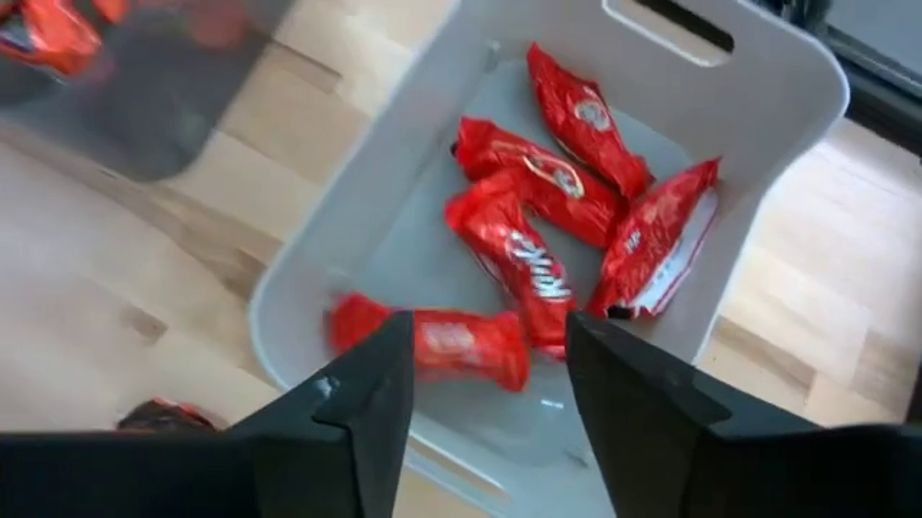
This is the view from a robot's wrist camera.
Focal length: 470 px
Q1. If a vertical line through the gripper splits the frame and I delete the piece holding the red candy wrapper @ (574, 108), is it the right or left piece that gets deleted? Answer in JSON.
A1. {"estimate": "right"}

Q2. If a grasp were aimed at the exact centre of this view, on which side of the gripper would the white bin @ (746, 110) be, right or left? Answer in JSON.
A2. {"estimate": "right"}

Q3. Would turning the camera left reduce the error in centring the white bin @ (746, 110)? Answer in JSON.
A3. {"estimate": "no"}

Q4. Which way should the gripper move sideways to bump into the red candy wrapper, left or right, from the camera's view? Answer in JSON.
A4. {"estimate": "right"}

